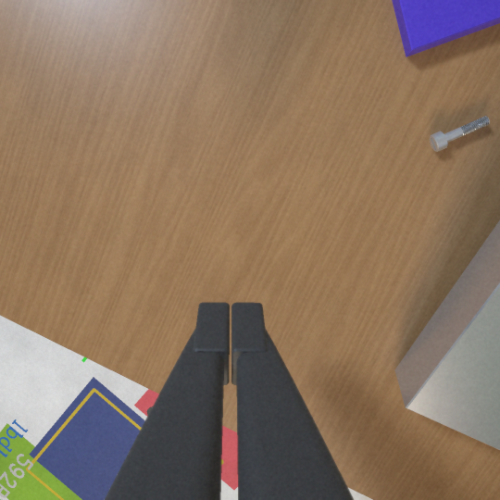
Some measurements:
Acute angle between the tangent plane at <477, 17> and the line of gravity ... 90°
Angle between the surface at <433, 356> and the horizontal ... 90°
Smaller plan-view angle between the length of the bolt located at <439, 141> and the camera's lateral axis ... 24°
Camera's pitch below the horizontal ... 79°
